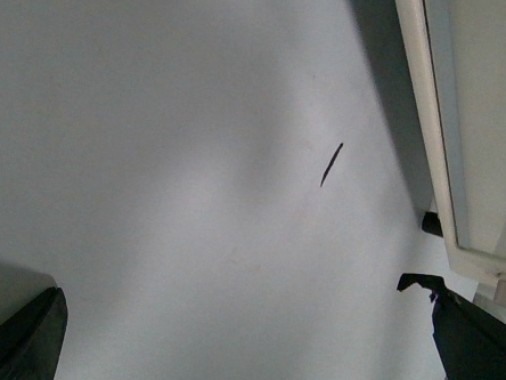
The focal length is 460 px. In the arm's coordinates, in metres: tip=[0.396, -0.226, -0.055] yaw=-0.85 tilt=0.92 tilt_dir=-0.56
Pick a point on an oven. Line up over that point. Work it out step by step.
Oven: at (495, 87)
Spot straight below the gripper: (145, 256)
Error right in the image: about 0.108 m
Error up in the image: about 0.043 m
Image right, in the arm's axes = (cos(yaw), sin(yaw)) = (cos(-0.85), sin(-0.85)) = (0.660, -0.751)
Image up, in the arm's axes = (-sin(yaw), cos(yaw)) = (0.751, 0.660)
Move = error right * image right + error up * image up = 0.108 * (0.660, -0.751) + 0.043 * (0.751, 0.660) = (0.104, -0.053) m
Target = tip + move = (0.396, -0.226) + (0.104, -0.053) = (0.500, -0.279) m
Distance to move = sqrt(0.104^2 + (-0.053)^2) = 0.117 m
Lined up already (within 0.02 m)? 0.117 >= 0.02, so no
